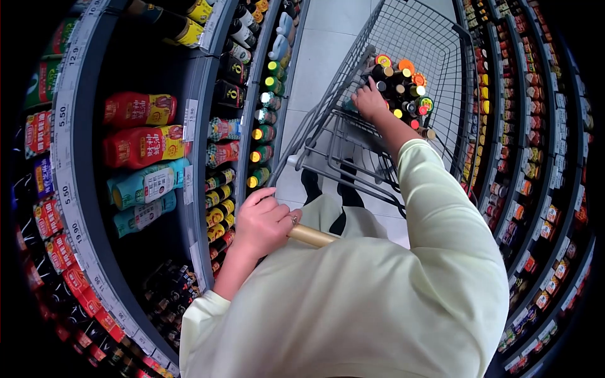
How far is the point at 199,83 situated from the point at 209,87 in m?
0.028

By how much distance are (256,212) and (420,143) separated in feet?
0.945

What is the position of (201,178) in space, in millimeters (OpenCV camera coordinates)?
(-272, -18, 445)

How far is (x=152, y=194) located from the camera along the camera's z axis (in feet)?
1.006

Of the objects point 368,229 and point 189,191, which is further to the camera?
point 368,229

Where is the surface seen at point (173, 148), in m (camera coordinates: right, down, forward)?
(-0.296, -0.083, 0.347)

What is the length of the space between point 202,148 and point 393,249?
0.455m

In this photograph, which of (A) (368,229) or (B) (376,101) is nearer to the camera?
(B) (376,101)

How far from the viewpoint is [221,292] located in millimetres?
275

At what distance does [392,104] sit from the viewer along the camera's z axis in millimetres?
580

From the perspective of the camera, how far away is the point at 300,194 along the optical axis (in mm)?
1275

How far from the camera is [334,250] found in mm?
230

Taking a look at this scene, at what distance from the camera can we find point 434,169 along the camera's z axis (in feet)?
0.754

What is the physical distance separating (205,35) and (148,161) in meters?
0.314

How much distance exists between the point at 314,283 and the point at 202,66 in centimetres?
50.1

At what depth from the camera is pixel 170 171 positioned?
35.4cm

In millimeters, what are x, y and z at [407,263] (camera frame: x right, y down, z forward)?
(108, 84, 177)

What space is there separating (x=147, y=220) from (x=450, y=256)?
57.0 cm

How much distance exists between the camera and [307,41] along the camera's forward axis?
102.8cm

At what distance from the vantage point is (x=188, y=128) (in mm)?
371
